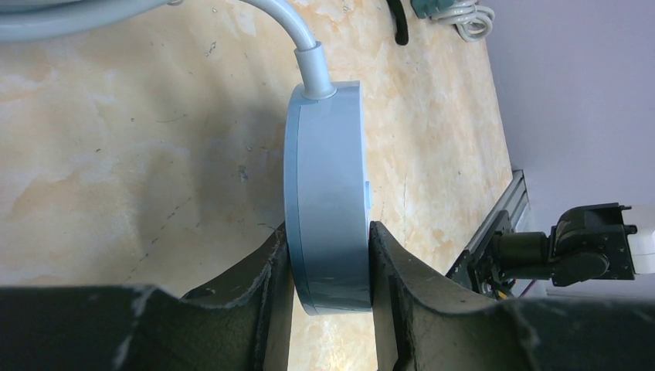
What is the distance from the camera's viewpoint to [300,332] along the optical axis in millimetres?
189

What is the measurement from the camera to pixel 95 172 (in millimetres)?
122

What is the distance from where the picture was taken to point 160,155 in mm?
141

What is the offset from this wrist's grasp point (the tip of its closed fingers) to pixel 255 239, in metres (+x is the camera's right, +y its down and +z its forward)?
(-0.040, 0.009, 0.024)

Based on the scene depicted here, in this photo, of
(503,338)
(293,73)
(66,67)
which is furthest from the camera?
(293,73)

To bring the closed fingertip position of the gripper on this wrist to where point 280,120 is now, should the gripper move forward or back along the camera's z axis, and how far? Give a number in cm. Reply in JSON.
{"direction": "forward", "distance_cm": 4.7}

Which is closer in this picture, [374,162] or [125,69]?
[125,69]

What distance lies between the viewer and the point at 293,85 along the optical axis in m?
0.207

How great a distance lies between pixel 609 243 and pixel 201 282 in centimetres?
41.2

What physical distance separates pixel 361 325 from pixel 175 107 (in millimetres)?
182

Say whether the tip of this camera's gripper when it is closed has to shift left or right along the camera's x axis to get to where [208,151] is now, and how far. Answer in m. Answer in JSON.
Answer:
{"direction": "left", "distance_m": 0.059}

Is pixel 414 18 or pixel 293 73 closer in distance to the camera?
pixel 293 73

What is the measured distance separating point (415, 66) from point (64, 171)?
0.324 m

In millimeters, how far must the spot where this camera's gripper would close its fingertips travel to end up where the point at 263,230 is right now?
47

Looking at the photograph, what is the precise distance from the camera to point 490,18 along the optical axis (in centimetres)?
47.8

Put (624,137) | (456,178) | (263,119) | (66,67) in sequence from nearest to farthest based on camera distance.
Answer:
(66,67), (263,119), (456,178), (624,137)

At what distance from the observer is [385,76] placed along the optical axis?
0.301 metres

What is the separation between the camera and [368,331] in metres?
0.237

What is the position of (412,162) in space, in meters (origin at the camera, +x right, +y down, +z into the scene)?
(0.076, -0.022, 0.319)

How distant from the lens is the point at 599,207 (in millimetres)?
396

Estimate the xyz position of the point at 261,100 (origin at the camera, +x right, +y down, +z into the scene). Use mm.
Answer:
(-40, -48, 187)

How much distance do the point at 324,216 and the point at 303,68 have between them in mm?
55

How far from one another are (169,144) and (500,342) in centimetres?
14.4

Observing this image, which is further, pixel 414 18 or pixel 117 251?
pixel 414 18

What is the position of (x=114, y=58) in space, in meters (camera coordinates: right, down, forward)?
(-0.087, -0.051, 0.132)

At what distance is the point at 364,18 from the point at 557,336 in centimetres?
29.8

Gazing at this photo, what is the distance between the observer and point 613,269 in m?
0.360
